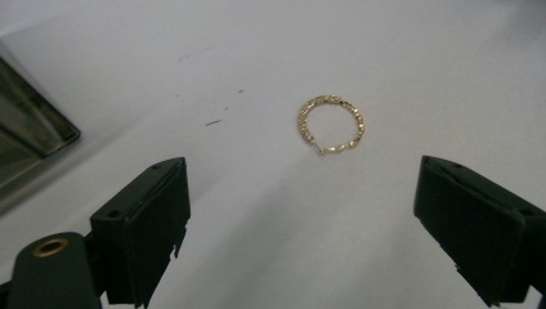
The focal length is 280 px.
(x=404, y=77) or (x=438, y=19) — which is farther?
(x=438, y=19)

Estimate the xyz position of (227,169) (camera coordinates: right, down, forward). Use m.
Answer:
(-0.027, 0.009, 0.168)

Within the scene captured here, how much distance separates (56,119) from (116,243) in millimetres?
136

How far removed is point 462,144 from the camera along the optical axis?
0.180 m

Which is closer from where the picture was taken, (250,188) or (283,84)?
(250,188)

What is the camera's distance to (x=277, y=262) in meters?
0.142

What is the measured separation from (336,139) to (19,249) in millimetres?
184

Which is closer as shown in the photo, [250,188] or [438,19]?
[250,188]

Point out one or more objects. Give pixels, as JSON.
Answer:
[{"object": "bracelet", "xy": [330, 124]}]

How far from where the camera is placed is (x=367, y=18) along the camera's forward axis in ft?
0.796

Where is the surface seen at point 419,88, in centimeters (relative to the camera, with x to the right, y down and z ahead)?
(10.8, -4.8, 20.4)

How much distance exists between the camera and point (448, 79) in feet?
0.684

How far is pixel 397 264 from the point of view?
0.468ft

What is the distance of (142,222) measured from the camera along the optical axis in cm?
6.7

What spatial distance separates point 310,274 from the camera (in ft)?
0.458

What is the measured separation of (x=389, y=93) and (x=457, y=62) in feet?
0.230

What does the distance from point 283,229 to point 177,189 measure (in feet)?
0.264

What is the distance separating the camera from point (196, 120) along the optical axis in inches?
7.28
